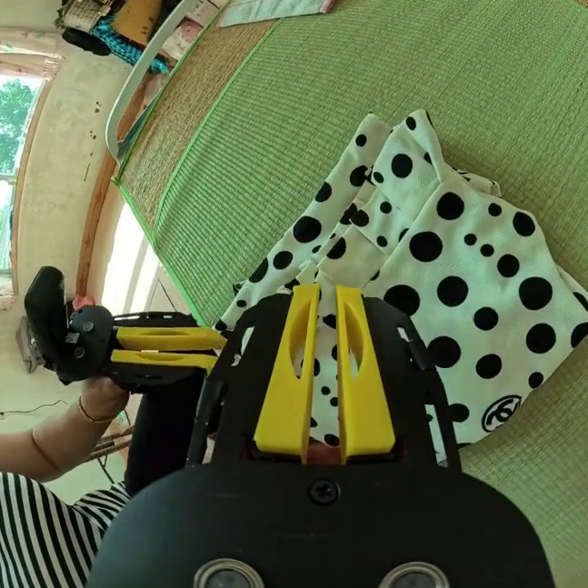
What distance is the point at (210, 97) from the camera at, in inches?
13.5 in.
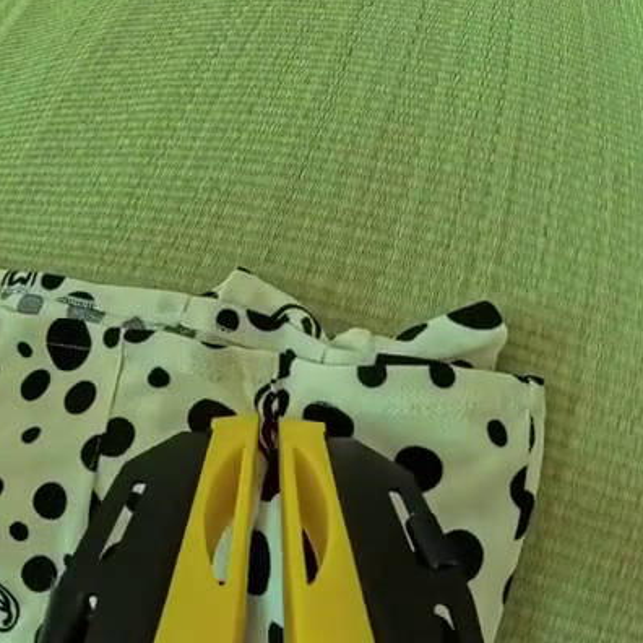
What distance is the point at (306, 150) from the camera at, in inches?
9.2 in.
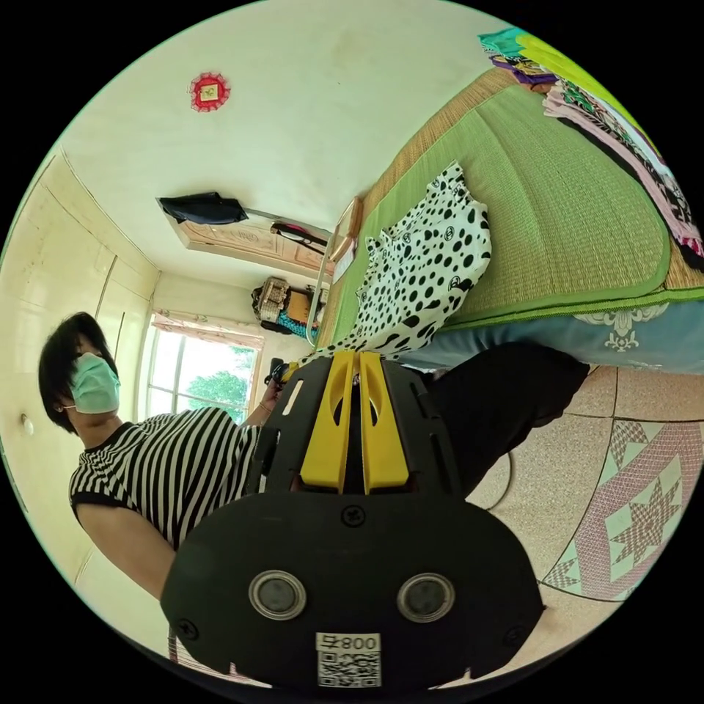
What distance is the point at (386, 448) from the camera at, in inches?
2.7 in.
